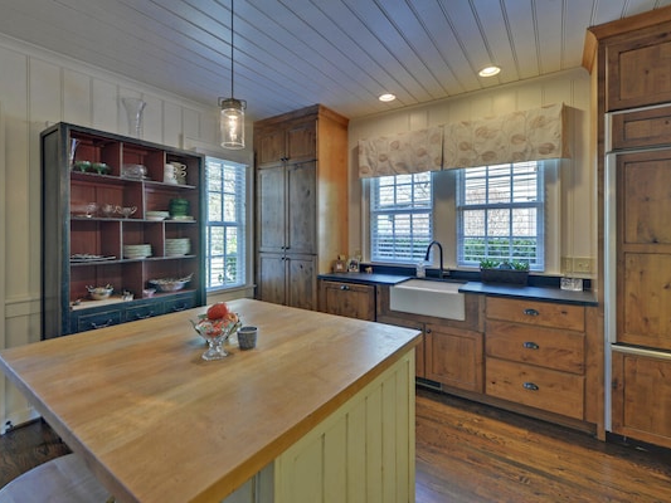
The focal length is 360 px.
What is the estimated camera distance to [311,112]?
3677 mm

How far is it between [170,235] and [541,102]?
11.5ft

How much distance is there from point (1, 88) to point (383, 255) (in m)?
3.40

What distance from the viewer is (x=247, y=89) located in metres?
3.19

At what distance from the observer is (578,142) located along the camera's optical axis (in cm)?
300

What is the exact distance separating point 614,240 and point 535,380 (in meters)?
1.09

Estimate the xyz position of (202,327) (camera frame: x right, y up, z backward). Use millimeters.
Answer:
(-532, -302, -1408)

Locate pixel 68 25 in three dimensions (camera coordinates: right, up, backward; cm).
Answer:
(-165, 139, -215)

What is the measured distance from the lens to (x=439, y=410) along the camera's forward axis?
9.39 ft

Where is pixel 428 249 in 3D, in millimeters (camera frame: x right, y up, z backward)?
(890, 18, -3548)

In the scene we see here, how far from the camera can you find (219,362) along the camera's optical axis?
1.33 m

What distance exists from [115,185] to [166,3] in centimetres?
157

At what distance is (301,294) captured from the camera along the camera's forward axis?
3.82 metres

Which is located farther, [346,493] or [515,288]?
[515,288]

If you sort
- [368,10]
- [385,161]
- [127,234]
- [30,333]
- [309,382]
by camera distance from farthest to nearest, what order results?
1. [385,161]
2. [127,234]
3. [30,333]
4. [368,10]
5. [309,382]

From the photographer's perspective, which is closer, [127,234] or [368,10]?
[368,10]

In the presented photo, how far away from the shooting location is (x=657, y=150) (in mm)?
2240

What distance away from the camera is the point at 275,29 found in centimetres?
225

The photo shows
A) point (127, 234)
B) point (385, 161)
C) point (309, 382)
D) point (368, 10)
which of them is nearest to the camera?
point (309, 382)

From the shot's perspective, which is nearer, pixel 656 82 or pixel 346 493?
pixel 346 493

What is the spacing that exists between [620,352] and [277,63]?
3.04 meters

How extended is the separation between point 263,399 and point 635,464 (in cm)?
244

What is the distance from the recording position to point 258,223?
4.14 metres
